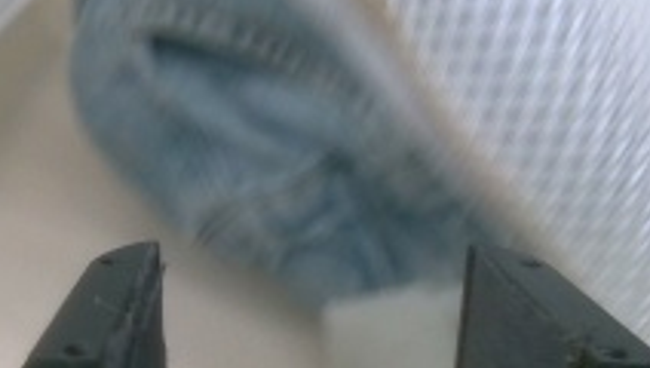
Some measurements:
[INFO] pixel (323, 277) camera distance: 8.2 inches
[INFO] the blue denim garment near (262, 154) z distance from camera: 7.9 inches
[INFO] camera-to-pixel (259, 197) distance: 7.9 inches
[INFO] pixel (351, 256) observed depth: 8.1 inches
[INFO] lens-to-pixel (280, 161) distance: 7.9 inches
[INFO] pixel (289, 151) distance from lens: 7.9 inches
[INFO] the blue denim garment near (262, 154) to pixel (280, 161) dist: 0.2 inches
